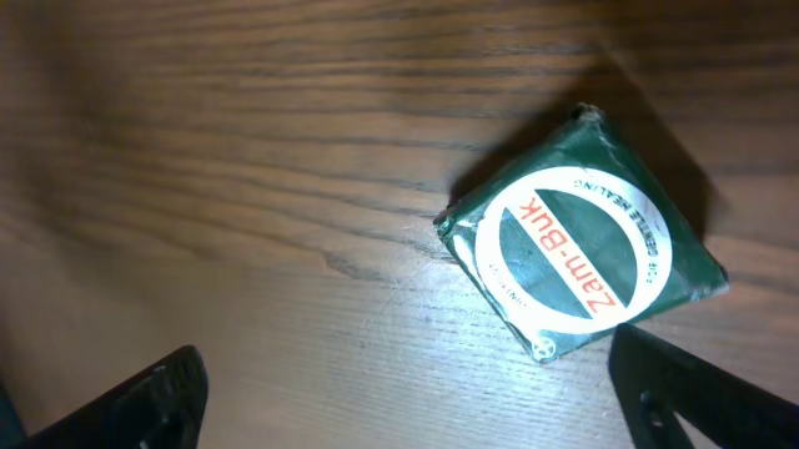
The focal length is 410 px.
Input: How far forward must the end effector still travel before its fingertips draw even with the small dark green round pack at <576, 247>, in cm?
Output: About 3.6 centimetres, forward only.
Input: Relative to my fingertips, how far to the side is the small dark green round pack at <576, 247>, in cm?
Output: 5.4 centimetres to the right, roughly.
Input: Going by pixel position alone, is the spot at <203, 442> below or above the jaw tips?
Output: In the camera image, the spot at <203, 442> is below the jaw tips.
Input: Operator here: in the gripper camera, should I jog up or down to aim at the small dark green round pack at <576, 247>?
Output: The gripper should go up.
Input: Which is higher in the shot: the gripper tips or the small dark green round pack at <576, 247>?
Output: The small dark green round pack at <576, 247> is higher in the shot.
